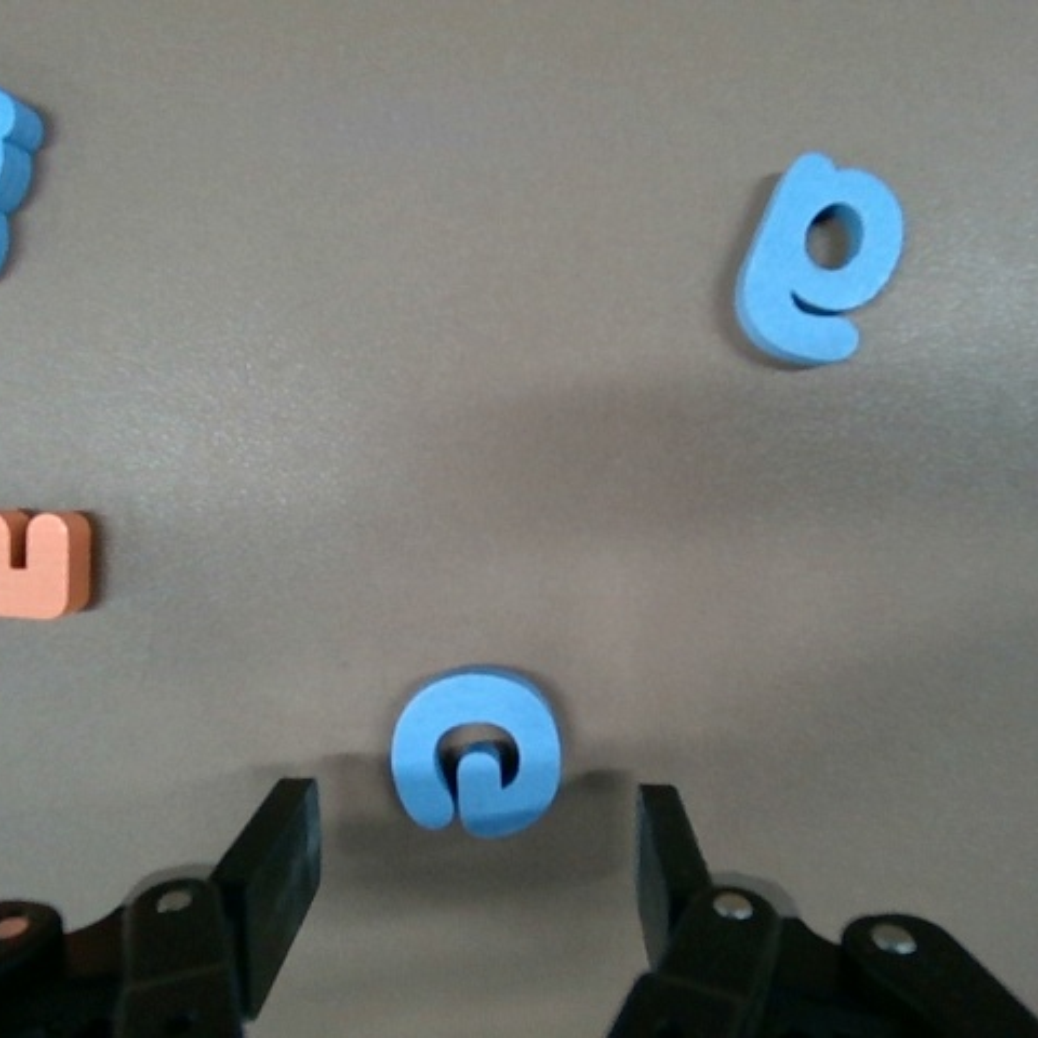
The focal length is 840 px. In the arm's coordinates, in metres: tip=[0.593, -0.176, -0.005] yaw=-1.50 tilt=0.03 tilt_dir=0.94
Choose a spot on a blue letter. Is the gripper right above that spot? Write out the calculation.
Blue letter: at (792, 297)
Where the gripper would land: (475, 841)
Gap right in the picture ≈ 0.059 m
Gap up in the picture ≈ 0.103 m
Picture right, in the arm's axes = (cos(yaw), sin(yaw)) = (cos(-1.50), sin(-1.50)) = (0.071, -0.997)
Picture up, in the arm's axes = (-sin(yaw), cos(yaw)) = (0.997, 0.071)
Move = gap right × picture right + gap up × picture up = 0.059 × (0.071, -0.997) + 0.103 × (0.997, 0.071) = (0.107, -0.052) m
Goal = tip + move = (0.593, -0.176) + (0.107, -0.052) = (0.700, -0.228) m
Length of the move = √(0.107² + (-0.052)²) = 0.119 m
Lined up (within 0.02 m)? 0.119 ≥ 0.02, so no
